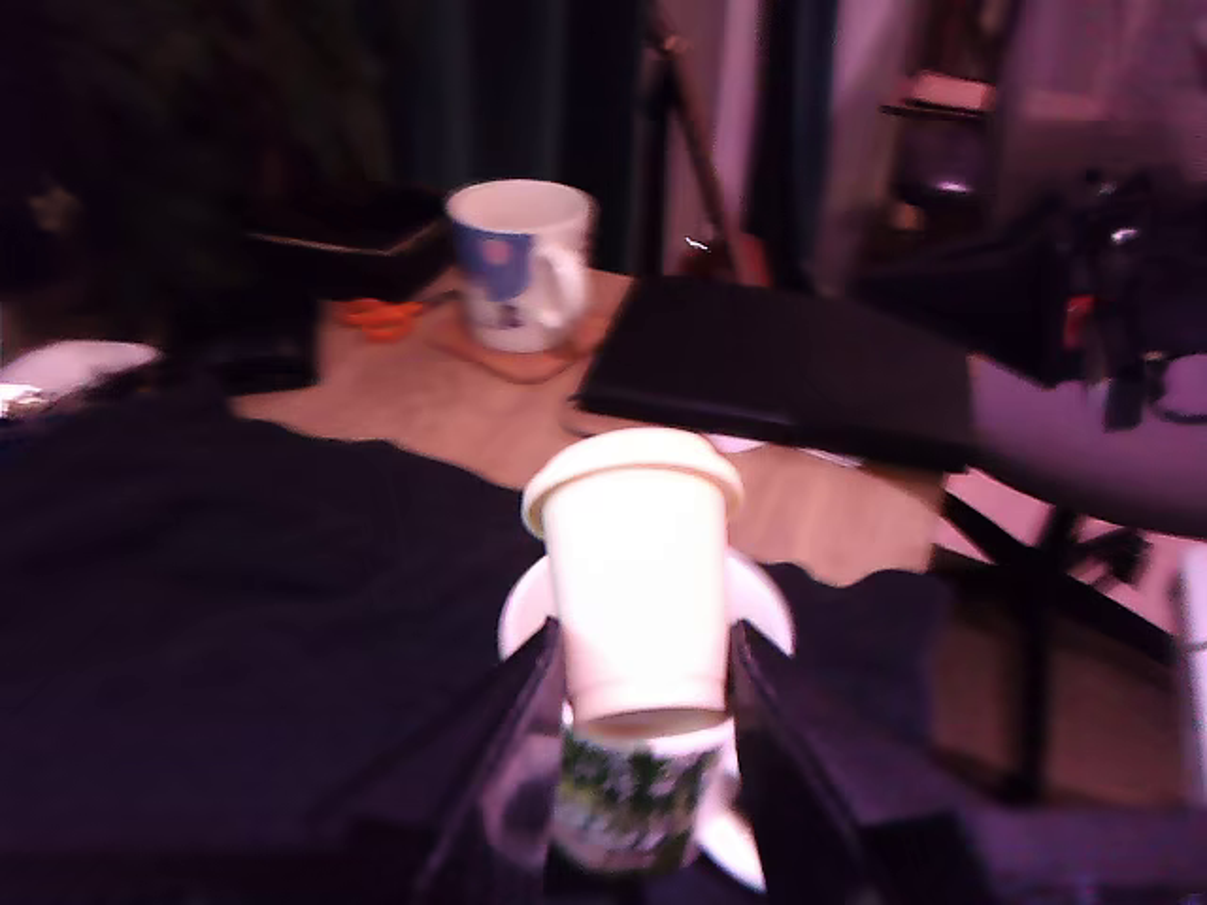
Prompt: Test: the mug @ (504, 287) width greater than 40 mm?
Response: Yes

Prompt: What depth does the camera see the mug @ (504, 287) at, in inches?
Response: 19 in

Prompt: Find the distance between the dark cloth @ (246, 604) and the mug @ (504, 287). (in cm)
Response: 23 cm

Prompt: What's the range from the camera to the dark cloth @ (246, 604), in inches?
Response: 13 in

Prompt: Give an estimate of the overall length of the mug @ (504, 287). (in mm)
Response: 105 mm

